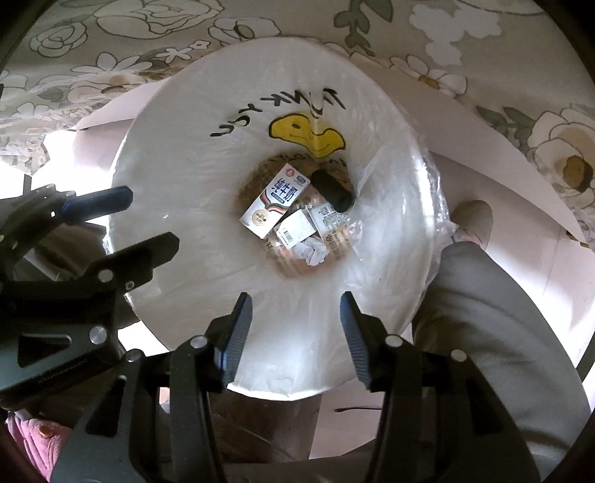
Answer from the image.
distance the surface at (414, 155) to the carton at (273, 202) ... 26.7 centimetres
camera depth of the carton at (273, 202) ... 34.2 centimetres
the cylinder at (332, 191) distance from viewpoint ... 31.8 centimetres
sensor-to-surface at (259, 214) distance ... 34.3 centimetres
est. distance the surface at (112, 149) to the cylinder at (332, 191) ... 67.6 centimetres
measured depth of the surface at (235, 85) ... 14.8 centimetres
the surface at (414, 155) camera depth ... 9.1 centimetres
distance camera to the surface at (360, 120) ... 13.5 centimetres
